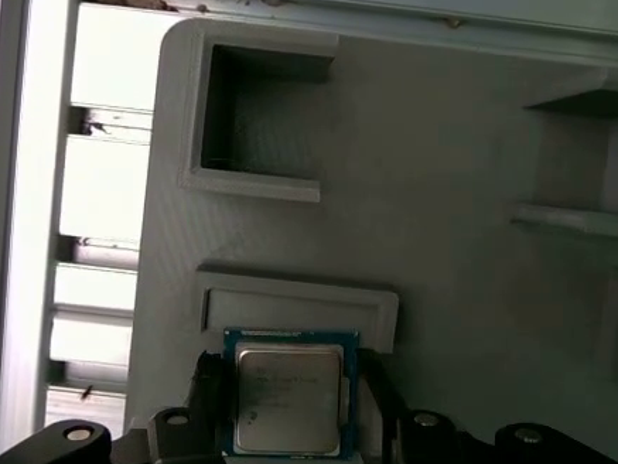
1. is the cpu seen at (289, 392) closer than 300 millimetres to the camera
yes
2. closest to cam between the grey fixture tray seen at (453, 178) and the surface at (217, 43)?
surface at (217, 43)
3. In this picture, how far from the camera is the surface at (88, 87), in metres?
0.164
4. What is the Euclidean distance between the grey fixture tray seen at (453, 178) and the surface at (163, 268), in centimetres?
9.0
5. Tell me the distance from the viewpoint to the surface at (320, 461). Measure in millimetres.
170
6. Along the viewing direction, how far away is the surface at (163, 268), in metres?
0.164
